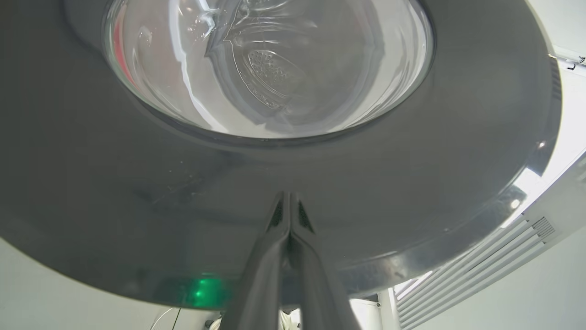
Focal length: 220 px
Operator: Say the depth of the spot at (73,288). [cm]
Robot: 51.6 cm.
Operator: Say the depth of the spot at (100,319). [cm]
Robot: 59.8 cm.
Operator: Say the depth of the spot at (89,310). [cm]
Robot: 56.4 cm.
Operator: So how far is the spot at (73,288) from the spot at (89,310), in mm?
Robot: 97 mm.
